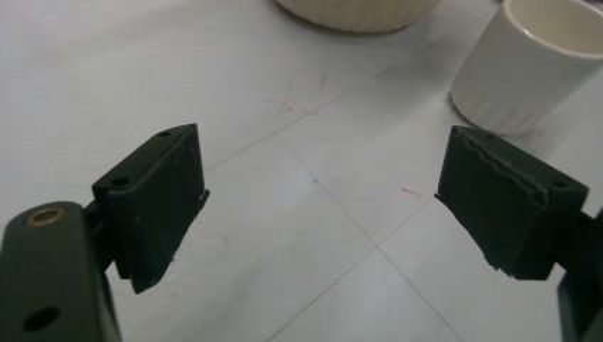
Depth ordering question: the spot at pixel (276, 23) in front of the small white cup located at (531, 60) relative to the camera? no
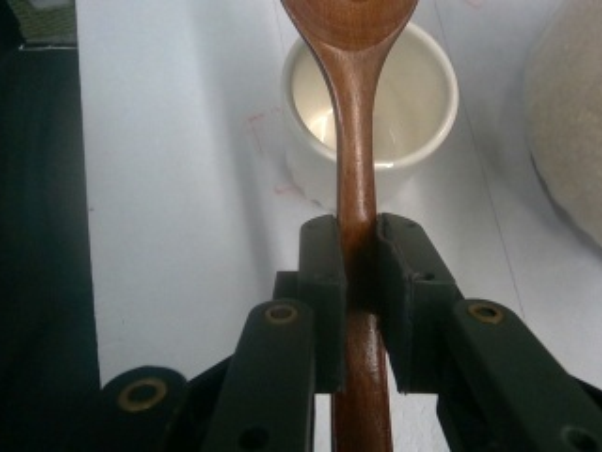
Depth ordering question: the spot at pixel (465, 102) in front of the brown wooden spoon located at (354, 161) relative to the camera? no
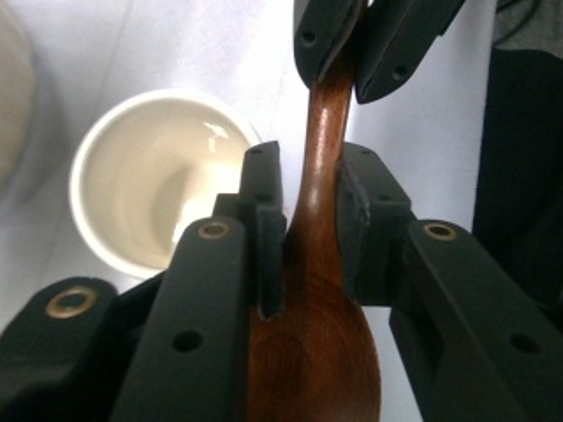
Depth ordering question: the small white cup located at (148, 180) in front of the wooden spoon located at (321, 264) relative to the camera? no
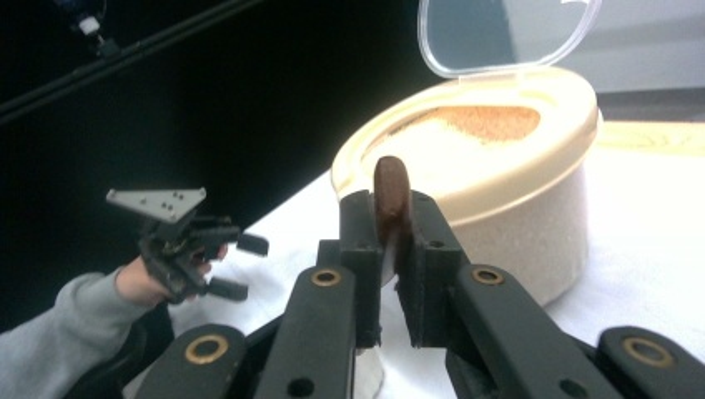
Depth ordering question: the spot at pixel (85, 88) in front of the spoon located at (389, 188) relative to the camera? no
